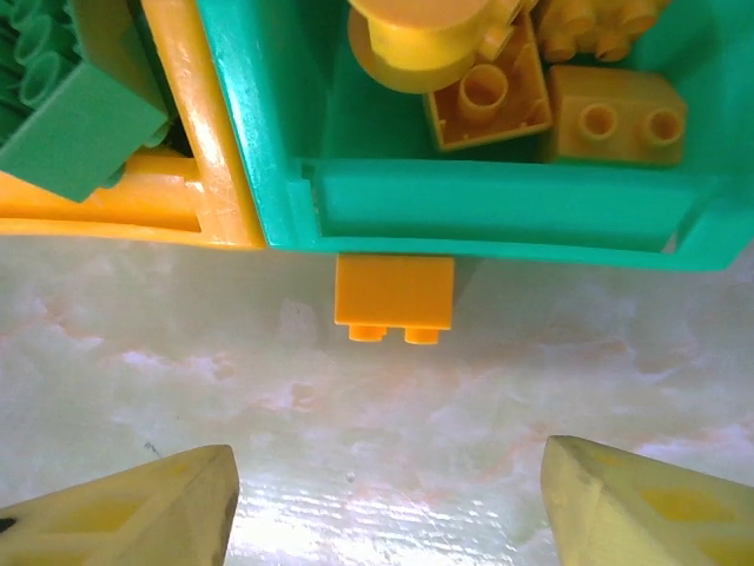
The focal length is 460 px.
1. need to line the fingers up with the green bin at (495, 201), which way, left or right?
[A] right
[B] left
A
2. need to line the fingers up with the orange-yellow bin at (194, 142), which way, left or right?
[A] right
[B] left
B
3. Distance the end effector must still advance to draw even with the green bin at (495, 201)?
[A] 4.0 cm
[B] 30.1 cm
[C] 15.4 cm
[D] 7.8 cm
A
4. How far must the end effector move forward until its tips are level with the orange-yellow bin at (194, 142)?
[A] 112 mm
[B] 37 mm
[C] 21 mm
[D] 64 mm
B
